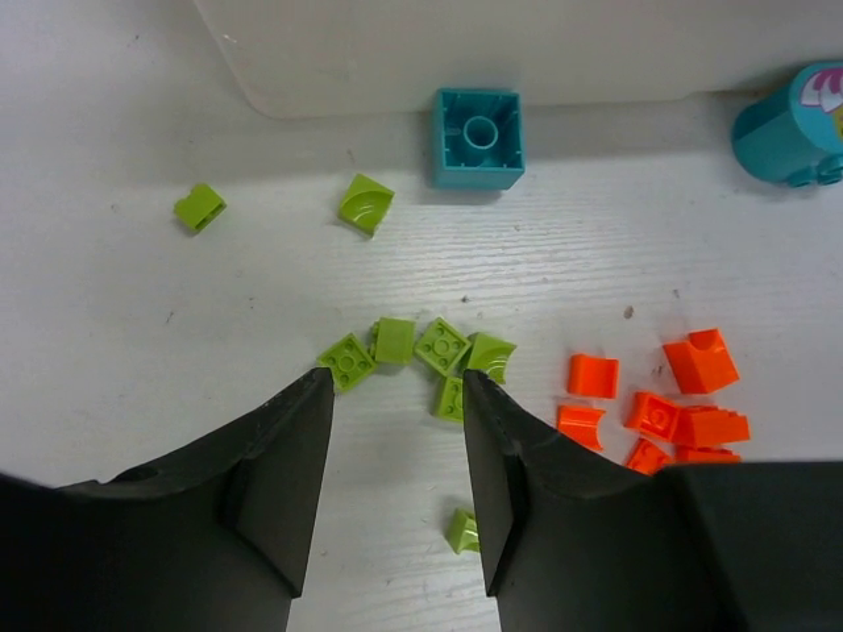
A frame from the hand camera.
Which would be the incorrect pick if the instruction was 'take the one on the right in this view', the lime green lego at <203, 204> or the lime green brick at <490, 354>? the lime green lego
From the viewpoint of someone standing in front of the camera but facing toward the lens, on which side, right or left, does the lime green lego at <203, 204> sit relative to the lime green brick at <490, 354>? right
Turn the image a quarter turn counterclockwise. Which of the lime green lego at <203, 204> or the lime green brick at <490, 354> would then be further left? the lime green lego
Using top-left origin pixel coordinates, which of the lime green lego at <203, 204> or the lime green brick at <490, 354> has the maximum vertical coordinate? the lime green brick
